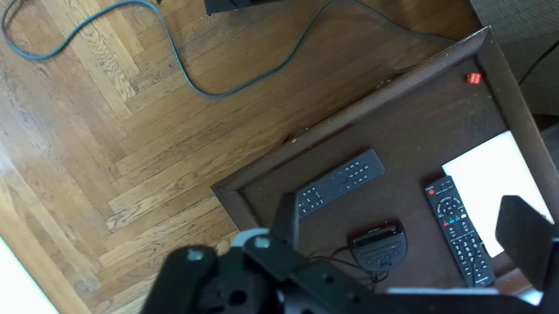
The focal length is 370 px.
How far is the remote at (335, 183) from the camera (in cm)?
61.7
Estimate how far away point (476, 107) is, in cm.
60.8
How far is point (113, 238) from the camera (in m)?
1.398
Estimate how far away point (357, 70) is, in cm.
124.5
